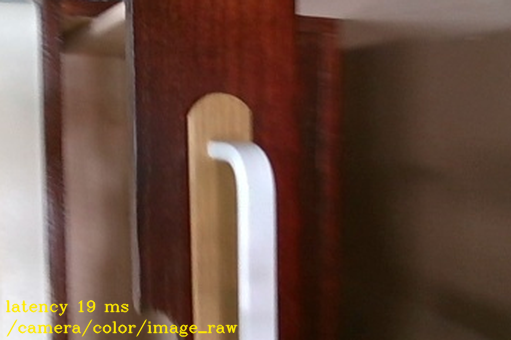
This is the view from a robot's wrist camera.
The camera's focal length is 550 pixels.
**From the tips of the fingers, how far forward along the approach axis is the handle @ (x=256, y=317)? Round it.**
4 cm.

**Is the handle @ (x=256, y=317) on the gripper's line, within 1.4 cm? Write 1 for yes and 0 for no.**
0

